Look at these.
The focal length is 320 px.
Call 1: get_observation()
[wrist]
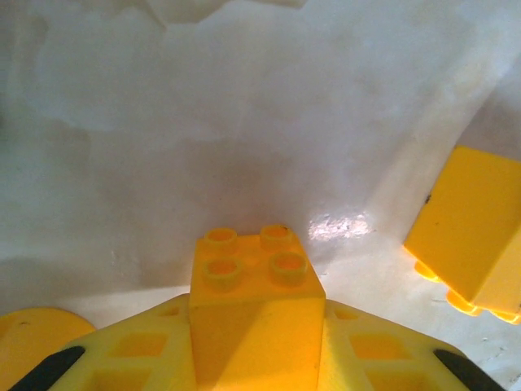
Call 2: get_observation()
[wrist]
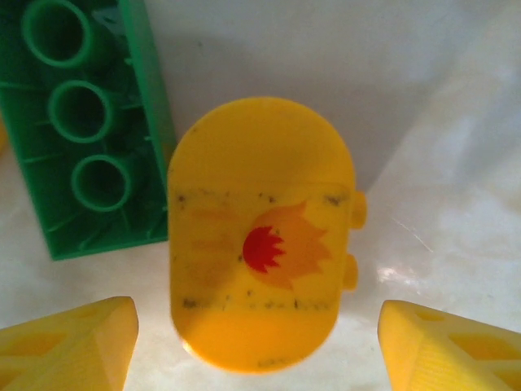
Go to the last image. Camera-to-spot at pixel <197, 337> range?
Maybe 7.1 centimetres.

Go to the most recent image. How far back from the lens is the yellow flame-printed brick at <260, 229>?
6.6 centimetres.

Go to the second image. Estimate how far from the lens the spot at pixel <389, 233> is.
Its depth is about 10.2 centimetres.

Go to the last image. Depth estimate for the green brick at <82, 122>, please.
Around 7.3 centimetres.

